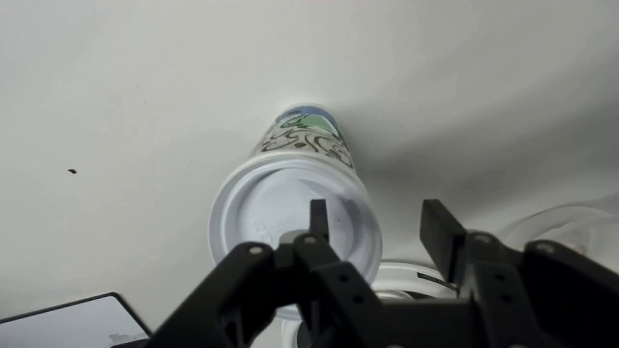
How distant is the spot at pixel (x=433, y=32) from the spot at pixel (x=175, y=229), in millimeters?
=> 298 millimeters.
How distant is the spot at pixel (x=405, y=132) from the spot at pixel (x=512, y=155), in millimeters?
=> 95 millimeters.
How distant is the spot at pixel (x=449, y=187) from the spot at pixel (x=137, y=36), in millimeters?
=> 287 millimeters.
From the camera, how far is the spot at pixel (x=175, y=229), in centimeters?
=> 36.5 centimeters.
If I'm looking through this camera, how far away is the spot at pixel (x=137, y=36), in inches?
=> 10.5 inches.
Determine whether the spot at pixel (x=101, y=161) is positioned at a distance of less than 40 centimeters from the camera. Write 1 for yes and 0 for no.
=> 1
